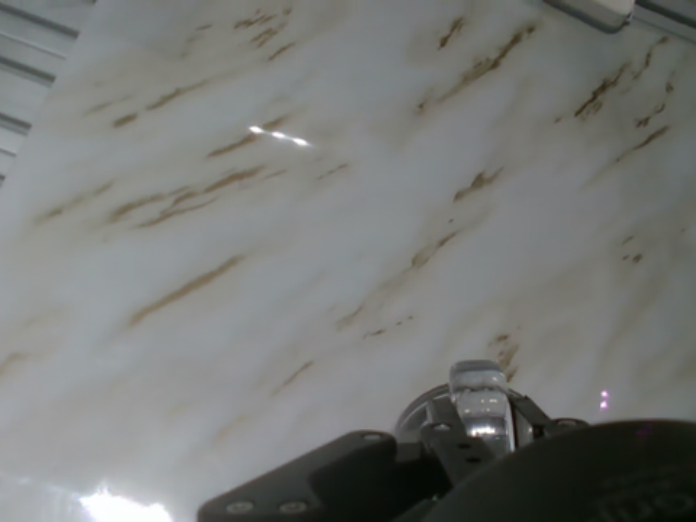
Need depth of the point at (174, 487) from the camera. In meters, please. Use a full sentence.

Along the camera's viewing axis, the point at (174, 487) is 0.416 meters out.

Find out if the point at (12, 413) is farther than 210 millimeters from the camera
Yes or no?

yes

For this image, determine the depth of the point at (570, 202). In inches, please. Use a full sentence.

The point at (570, 202) lies at roughly 21.5 inches from the camera.

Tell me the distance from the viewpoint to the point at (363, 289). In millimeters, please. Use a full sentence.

The point at (363, 289) lies at roughly 486 millimeters from the camera.

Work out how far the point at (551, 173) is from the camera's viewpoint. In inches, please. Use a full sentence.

Seen from the camera, the point at (551, 173) lies at a depth of 21.8 inches.

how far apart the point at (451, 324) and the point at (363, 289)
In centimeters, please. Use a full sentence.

The point at (451, 324) and the point at (363, 289) are 7.1 centimeters apart.

